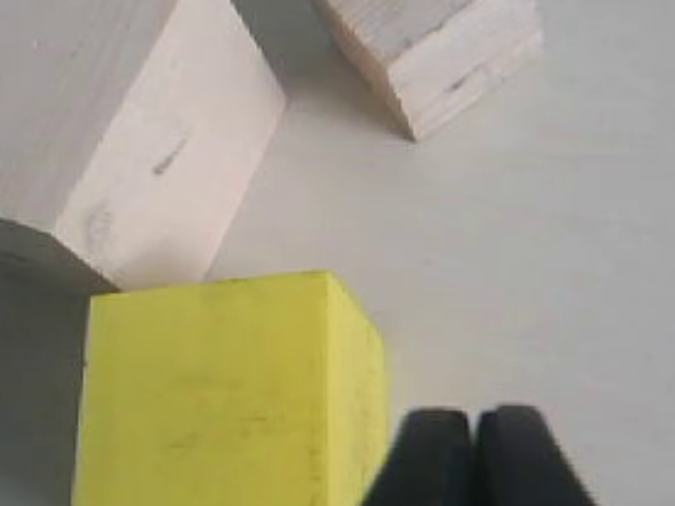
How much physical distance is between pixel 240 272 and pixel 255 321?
0.075m

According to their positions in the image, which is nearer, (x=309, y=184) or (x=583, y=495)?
(x=583, y=495)

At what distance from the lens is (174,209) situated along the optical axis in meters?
0.334

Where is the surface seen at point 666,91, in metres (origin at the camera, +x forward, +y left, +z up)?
(0.348, -0.097, 0.048)

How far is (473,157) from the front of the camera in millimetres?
356

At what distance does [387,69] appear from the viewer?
32.0cm

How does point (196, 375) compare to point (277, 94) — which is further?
point (277, 94)

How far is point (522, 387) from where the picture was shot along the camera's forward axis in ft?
1.077

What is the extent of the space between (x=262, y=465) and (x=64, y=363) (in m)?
0.112

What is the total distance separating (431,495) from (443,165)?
0.264 m

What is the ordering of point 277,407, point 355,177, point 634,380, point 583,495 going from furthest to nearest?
point 355,177
point 634,380
point 277,407
point 583,495

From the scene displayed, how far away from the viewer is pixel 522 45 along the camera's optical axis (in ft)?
1.148

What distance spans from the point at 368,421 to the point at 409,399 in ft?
0.091

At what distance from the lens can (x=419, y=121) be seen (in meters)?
0.353

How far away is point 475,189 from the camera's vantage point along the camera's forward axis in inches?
13.89

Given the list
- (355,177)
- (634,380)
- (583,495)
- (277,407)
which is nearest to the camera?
(583,495)

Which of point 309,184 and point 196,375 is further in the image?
point 309,184

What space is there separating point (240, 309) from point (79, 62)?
0.072 m

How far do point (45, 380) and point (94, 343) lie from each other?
0.075 metres

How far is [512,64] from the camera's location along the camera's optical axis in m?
0.356

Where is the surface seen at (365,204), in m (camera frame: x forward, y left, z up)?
(0.360, -0.008, 0.015)

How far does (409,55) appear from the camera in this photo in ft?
1.051

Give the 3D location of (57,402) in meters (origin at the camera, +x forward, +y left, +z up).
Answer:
(0.364, 0.080, -0.042)
